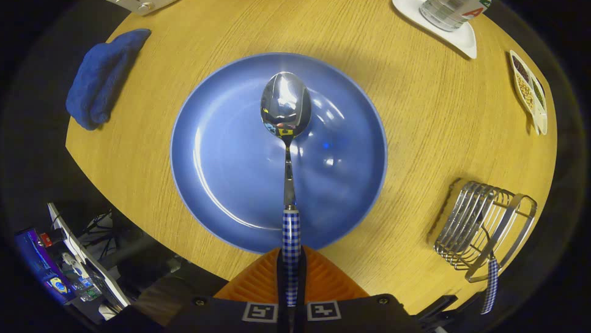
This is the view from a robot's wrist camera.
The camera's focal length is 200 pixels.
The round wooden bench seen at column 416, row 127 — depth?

17.7 centimeters.

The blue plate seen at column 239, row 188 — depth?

19.8 centimeters.

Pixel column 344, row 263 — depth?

20.2 centimeters.

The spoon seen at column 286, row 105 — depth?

14.5 centimeters.

